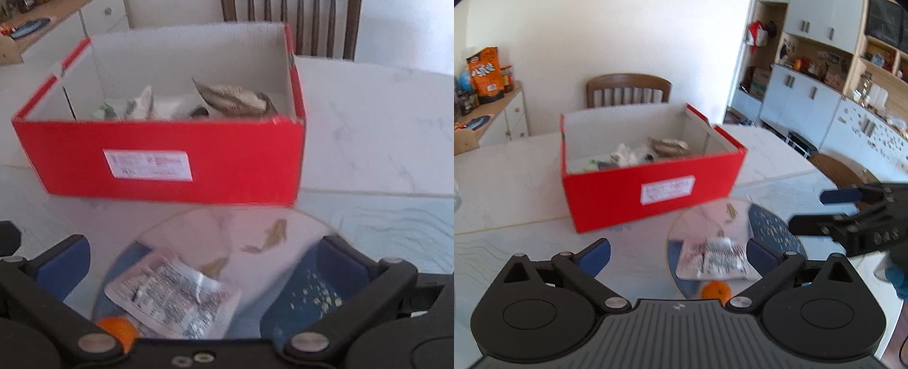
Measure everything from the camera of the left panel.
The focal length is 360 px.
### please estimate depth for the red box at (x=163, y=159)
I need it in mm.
322 mm

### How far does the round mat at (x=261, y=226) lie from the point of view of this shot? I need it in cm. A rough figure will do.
35 cm

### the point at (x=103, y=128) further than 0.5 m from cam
nope

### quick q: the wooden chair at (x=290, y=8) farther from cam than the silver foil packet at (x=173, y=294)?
yep

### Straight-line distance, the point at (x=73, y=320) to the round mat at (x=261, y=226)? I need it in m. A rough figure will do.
0.29 m

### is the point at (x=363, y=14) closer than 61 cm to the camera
nope

